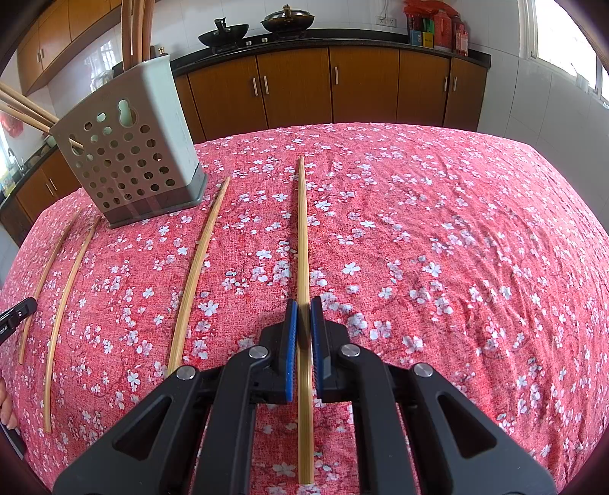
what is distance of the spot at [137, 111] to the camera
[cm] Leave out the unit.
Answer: 12
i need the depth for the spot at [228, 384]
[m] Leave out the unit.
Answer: 0.06
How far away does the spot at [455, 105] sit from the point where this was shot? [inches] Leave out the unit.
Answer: 44
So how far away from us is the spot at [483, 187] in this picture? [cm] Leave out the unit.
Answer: 20
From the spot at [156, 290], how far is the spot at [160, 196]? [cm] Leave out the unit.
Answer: 10
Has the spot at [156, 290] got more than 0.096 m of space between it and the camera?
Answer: Yes.
